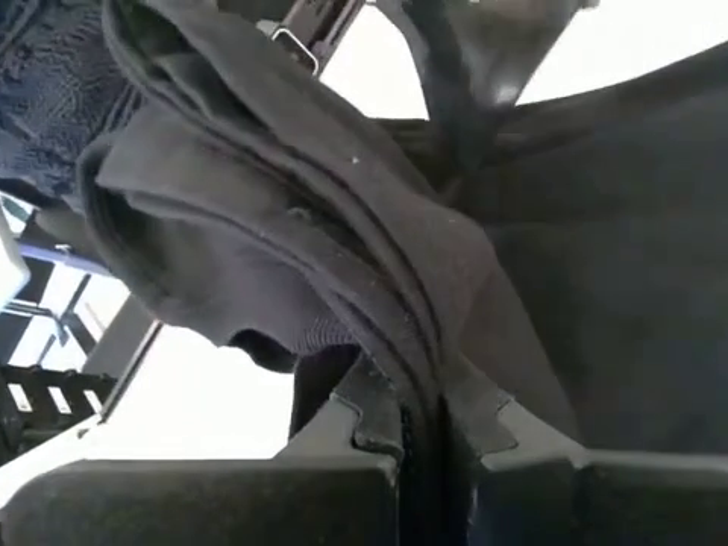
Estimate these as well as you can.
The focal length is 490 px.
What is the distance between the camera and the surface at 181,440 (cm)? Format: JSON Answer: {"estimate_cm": 33.9}
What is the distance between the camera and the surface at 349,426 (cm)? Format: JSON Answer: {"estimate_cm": 6.6}
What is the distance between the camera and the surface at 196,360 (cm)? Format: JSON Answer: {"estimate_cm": 35.4}
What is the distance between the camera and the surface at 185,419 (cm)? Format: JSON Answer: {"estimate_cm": 34.3}
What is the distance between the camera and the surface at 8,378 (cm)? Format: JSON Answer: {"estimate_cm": 52.3}
